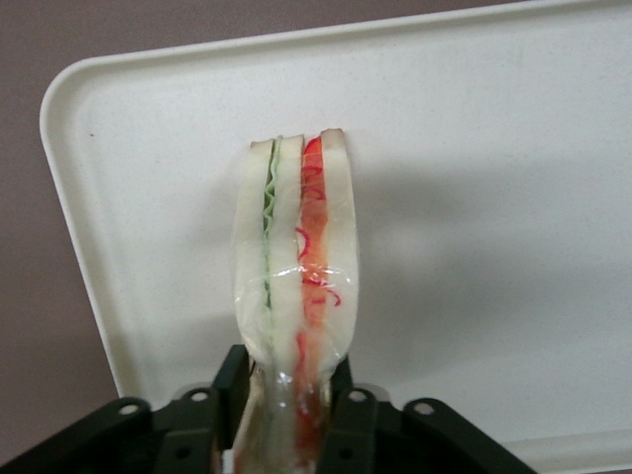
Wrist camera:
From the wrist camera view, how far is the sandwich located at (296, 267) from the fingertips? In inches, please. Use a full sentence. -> Right now, the sandwich located at (296, 267) is 2in from the gripper tips.
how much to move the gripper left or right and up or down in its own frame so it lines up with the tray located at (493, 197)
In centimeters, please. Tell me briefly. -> Shift 10cm right and 7cm up.
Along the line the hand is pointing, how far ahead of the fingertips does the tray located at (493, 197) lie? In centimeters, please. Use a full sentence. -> To be level with the tray located at (493, 197), the gripper must still advance 5cm.
